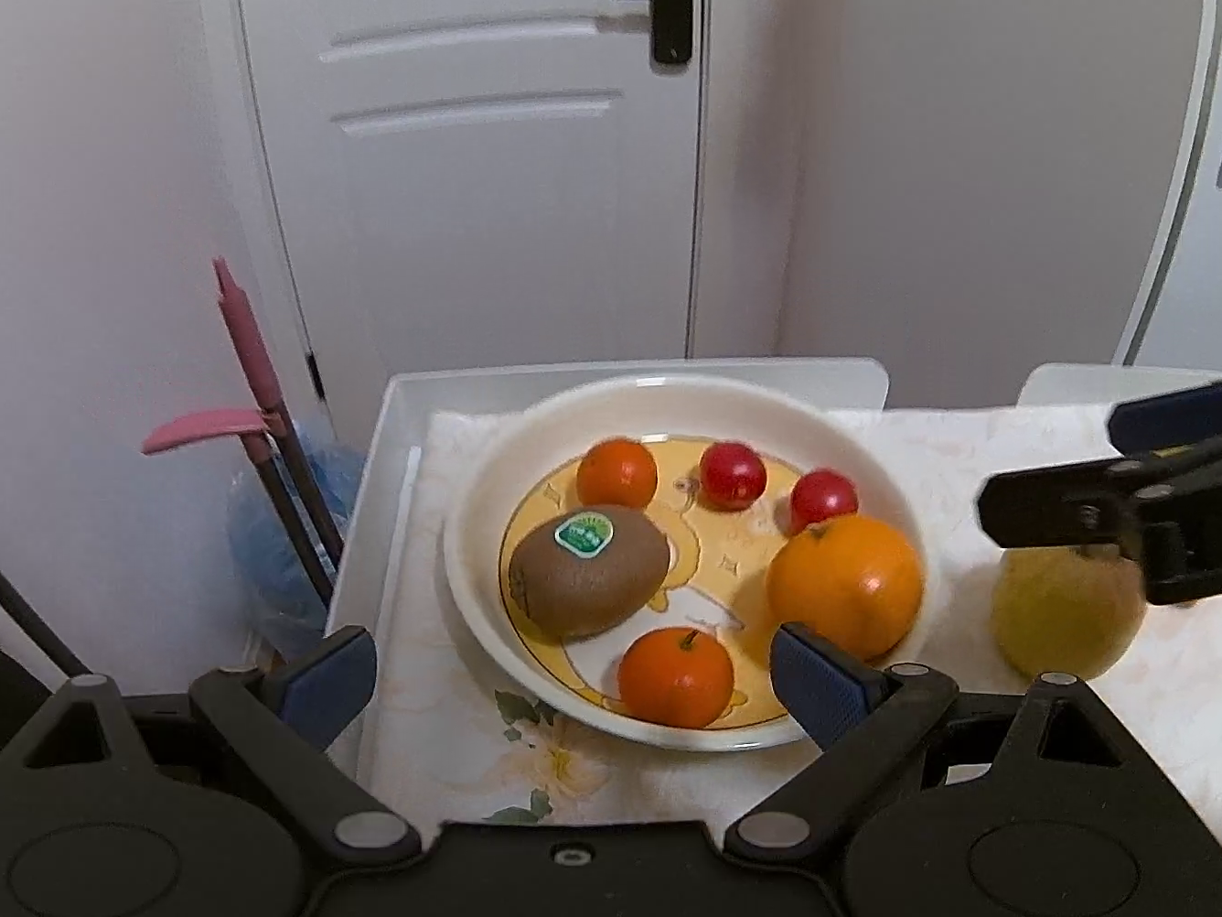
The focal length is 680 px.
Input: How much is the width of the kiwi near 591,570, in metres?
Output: Probably around 0.061 metres.
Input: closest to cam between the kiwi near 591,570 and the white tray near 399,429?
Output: Looks like the kiwi.
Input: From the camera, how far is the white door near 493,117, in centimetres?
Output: Approximately 102.3 centimetres.
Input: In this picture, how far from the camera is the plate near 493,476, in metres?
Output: Somewhere near 0.298 metres.
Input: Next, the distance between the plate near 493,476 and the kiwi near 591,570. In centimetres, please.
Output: Around 8.0 centimetres, point to point.
